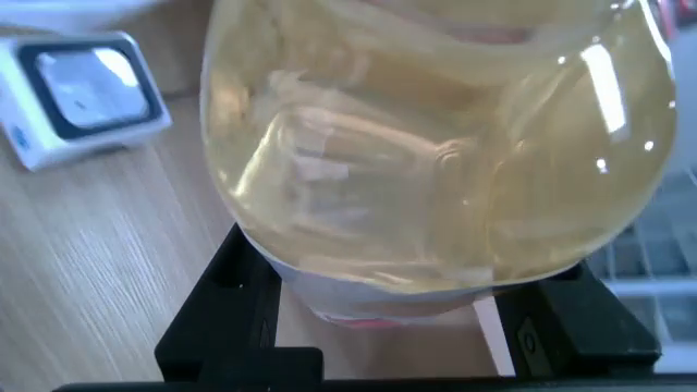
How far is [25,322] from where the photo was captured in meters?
0.274

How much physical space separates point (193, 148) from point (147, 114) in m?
0.057

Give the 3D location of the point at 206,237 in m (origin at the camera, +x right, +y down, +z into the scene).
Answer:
(-0.155, 0.047, 0.391)

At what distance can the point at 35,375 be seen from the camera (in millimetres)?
274

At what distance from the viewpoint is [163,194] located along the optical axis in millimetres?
366

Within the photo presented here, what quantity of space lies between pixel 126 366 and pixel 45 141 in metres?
0.207

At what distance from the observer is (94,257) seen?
0.313 metres

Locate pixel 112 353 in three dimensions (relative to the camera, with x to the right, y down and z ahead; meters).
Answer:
(-0.206, 0.140, 0.311)

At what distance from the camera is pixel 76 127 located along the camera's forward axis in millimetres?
309

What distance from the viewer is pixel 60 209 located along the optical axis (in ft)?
0.991

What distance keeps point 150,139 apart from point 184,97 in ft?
0.214

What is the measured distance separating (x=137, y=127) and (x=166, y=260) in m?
0.135

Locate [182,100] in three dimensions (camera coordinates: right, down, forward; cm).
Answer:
(-18.4, -10.5, 39.6)

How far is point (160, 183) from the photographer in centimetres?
36.6

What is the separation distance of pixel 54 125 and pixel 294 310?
31.0 centimetres

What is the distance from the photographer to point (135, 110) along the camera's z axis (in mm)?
348

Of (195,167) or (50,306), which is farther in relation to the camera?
(195,167)

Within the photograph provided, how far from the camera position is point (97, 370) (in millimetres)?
301
